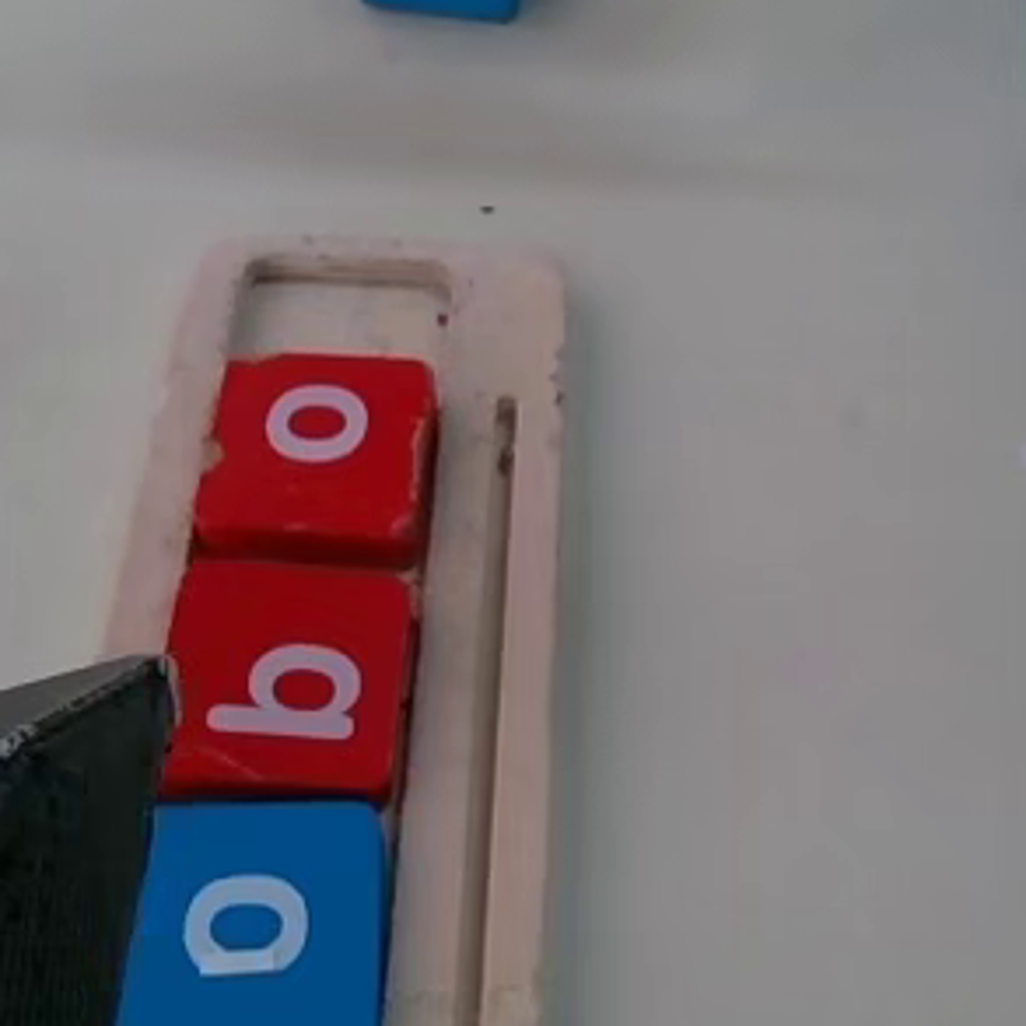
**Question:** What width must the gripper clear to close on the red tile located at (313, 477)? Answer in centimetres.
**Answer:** 3.0 centimetres

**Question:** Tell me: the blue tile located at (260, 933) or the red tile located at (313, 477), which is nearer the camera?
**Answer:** the blue tile

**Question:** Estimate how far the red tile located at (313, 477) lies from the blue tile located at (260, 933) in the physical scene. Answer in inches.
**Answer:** 2.5 inches

